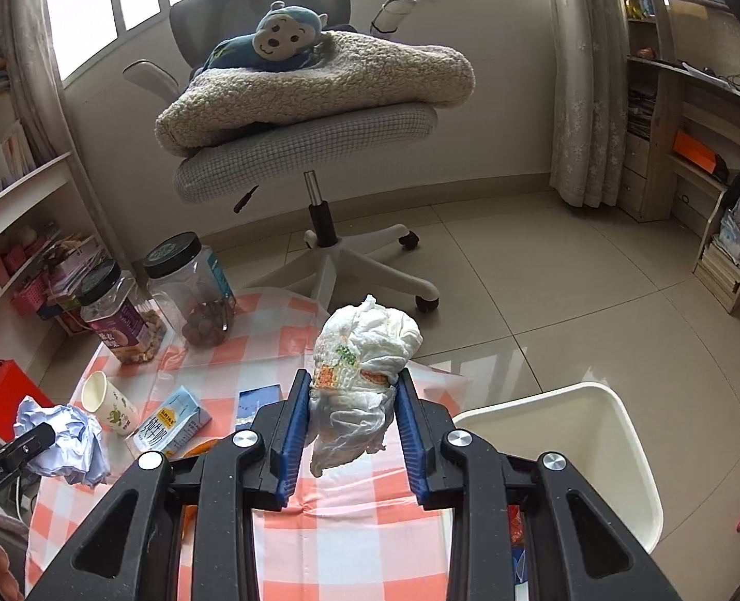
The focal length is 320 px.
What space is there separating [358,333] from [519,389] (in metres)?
0.60

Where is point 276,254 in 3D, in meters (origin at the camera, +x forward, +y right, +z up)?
(1.193, -0.361, 0.179)

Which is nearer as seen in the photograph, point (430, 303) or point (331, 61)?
point (331, 61)

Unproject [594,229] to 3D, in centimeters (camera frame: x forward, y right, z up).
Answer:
(99.9, 88.0, 27.6)

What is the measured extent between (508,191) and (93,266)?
1852mm

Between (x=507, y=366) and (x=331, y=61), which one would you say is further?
(x=507, y=366)

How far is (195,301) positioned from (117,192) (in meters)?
1.16

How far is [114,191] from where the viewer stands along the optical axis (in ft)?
3.33

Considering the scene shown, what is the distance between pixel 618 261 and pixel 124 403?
1328mm

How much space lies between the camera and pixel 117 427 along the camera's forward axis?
12.27 inches

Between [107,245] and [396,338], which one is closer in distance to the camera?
[396,338]

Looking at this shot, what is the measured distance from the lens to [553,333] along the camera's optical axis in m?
0.69

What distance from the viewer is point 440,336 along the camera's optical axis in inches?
29.60

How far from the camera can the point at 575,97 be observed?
794 mm

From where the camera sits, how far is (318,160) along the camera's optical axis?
1.457 feet

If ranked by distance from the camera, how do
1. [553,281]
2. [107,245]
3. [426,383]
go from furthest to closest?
[107,245]
[553,281]
[426,383]

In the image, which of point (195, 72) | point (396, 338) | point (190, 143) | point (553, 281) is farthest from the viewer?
point (553, 281)

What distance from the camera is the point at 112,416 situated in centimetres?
30.1

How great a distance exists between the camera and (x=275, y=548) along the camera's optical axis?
0.22 meters

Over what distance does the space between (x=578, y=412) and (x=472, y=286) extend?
1.935ft

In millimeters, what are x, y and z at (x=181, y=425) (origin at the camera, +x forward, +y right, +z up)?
(316, -226, -152)

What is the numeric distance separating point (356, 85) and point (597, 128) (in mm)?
1029

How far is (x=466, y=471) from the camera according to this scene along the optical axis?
2.64 inches
